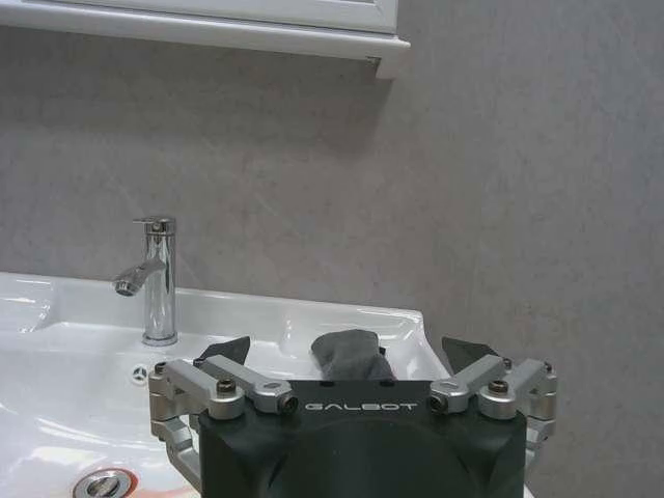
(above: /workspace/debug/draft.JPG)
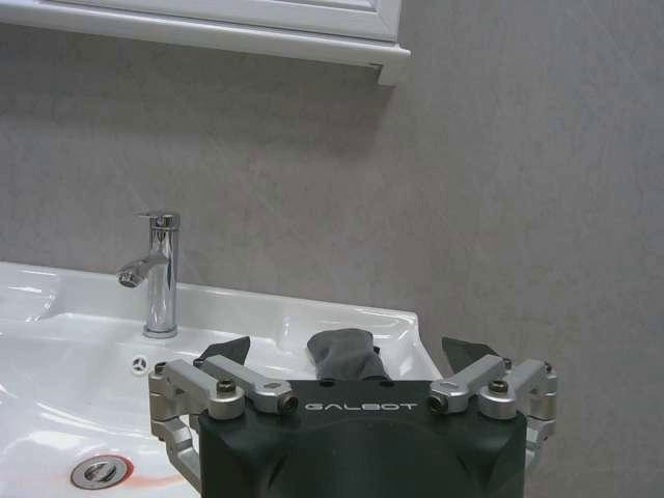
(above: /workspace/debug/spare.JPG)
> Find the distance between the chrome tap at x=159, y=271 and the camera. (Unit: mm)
~583 mm
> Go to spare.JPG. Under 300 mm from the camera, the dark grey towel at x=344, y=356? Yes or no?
No
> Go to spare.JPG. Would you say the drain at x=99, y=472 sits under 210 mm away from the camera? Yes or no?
No
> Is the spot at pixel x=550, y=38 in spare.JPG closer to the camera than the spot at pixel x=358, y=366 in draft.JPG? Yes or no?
No
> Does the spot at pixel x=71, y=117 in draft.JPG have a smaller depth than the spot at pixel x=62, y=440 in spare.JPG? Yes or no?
No
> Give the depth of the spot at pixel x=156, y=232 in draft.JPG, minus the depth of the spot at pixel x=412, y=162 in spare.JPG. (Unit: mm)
-94 mm
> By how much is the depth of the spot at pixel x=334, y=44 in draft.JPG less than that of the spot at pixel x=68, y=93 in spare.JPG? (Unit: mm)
133 mm
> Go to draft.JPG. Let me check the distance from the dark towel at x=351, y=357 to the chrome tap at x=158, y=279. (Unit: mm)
~290 mm
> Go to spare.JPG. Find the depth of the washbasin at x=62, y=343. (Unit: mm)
~561 mm
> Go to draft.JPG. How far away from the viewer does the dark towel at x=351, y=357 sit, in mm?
~502 mm
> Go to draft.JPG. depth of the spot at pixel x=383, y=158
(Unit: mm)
~629 mm
